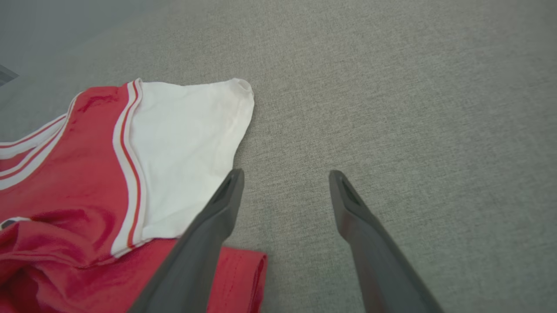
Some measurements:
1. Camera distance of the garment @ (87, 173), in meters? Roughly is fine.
0.17 meters.
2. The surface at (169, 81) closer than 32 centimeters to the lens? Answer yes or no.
Yes
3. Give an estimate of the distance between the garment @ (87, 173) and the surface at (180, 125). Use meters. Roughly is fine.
They're about 0.09 meters apart.
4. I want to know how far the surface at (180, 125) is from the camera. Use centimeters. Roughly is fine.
I'd estimate 17 centimeters.
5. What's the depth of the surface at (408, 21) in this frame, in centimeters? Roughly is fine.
18 centimeters.
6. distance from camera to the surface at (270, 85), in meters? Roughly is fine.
0.18 meters or so.
